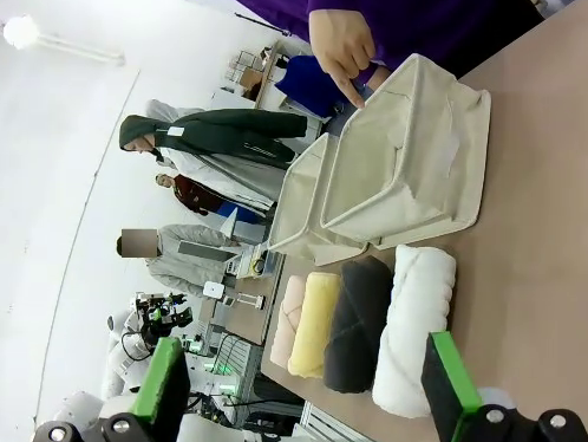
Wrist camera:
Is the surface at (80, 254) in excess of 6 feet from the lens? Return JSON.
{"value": true}

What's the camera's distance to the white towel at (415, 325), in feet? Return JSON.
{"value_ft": 1.6}

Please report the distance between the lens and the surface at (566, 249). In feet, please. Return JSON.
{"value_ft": 1.2}

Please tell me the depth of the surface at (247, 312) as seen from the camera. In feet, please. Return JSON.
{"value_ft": 8.3}

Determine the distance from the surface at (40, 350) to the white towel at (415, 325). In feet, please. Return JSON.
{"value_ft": 17.1}

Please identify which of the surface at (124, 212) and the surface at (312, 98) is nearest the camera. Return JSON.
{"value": "surface at (312, 98)"}

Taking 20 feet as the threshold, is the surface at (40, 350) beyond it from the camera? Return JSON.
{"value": false}

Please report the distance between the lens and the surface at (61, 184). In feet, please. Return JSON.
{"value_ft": 16.2}

